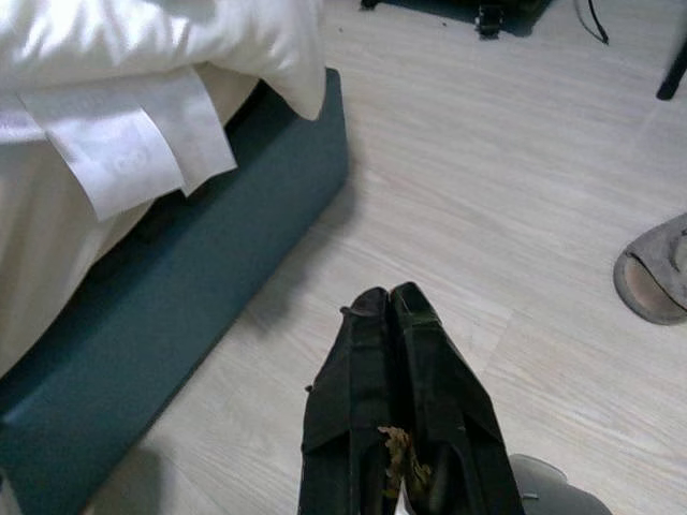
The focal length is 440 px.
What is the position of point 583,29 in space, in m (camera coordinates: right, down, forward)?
(0.475, -0.441, 0.859)

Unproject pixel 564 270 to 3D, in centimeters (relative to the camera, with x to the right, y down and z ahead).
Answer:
(30.1, 2.5, 59.3)

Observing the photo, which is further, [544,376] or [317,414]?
[544,376]

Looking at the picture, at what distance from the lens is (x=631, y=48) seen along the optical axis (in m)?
0.813

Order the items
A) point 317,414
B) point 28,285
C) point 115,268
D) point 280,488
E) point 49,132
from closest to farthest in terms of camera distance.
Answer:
point 317,414, point 49,132, point 28,285, point 115,268, point 280,488

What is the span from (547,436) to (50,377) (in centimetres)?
50.1

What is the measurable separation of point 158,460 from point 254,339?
184 mm

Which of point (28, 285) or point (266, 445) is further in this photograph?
point (266, 445)

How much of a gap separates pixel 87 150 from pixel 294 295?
394 mm

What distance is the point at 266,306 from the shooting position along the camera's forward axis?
0.625 meters

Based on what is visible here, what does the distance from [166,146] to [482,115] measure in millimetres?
623

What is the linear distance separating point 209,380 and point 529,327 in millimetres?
423

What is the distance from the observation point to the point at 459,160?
72.7 cm

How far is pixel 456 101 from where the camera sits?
2.629 feet

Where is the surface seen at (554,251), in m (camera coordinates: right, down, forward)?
(0.296, -0.001, 0.612)

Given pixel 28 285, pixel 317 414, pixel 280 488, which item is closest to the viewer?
pixel 317 414

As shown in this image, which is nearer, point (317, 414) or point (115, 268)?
point (317, 414)

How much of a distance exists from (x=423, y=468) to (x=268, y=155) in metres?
0.439

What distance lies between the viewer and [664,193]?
0.633 metres

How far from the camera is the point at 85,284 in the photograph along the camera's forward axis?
0.375 meters

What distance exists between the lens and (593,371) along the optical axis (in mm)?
519

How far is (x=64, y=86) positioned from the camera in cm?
24.3

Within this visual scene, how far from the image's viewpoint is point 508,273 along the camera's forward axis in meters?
0.605
